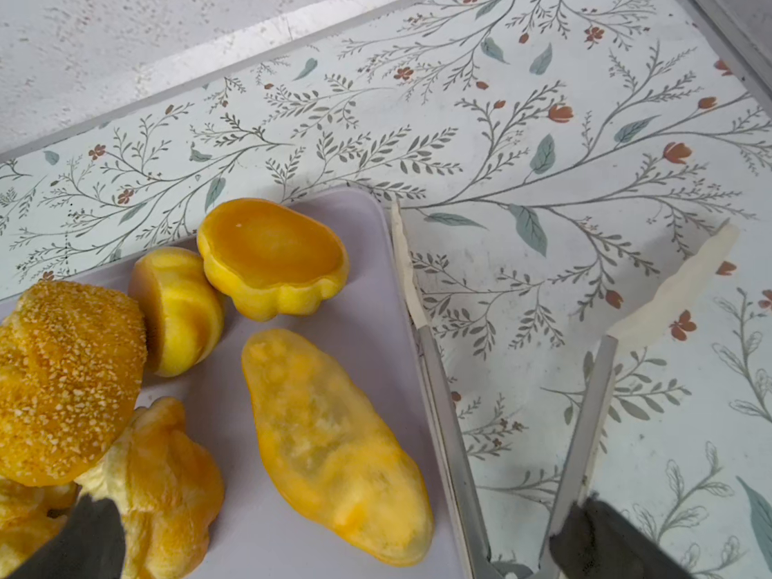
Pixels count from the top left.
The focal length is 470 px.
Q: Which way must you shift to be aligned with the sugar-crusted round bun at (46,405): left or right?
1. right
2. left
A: 2.
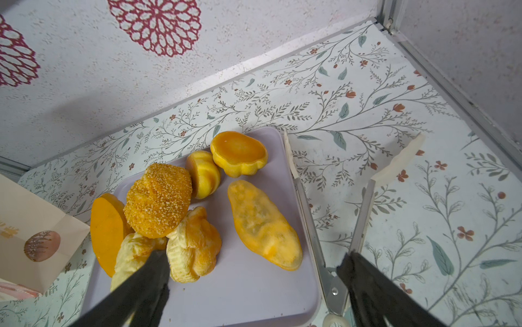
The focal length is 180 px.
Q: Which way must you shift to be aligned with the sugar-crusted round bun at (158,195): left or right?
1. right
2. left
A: 2.
